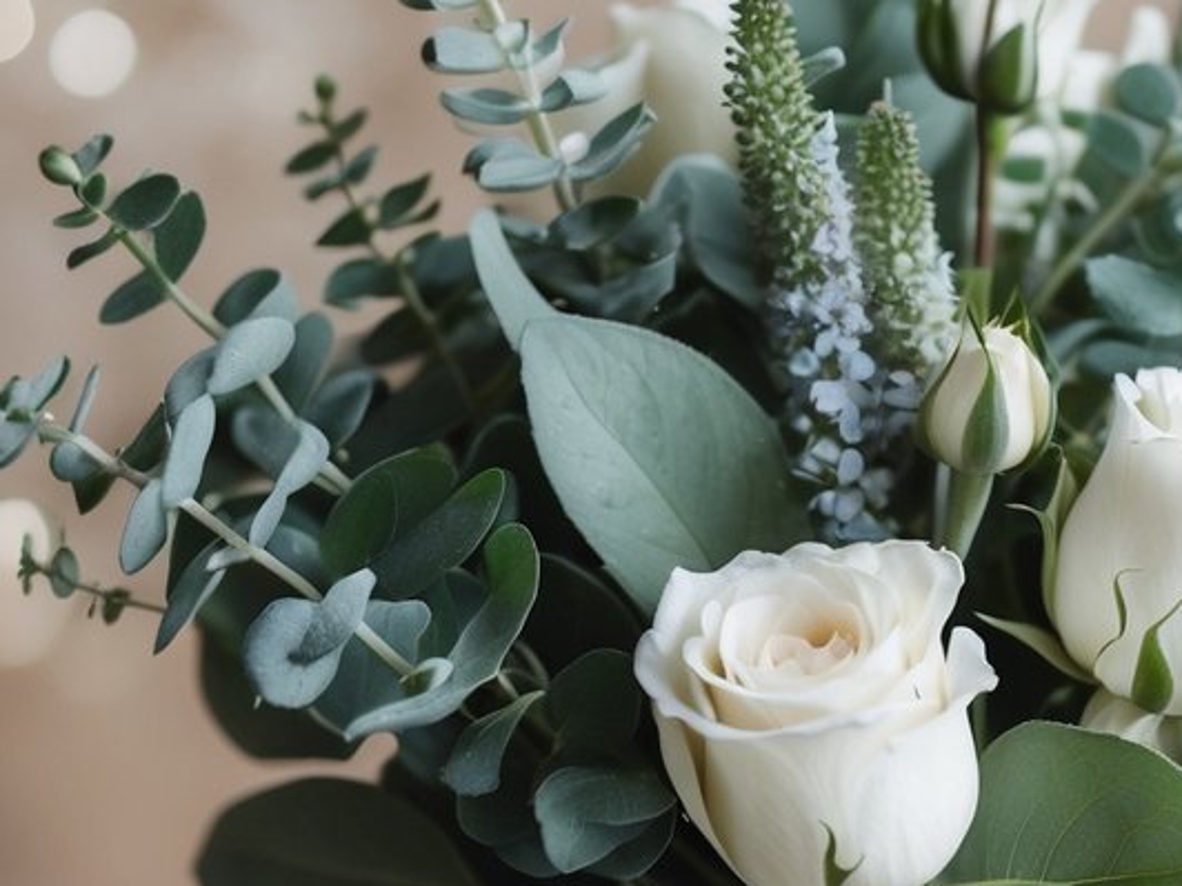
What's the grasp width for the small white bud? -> about 21mm
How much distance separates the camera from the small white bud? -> about 610mm
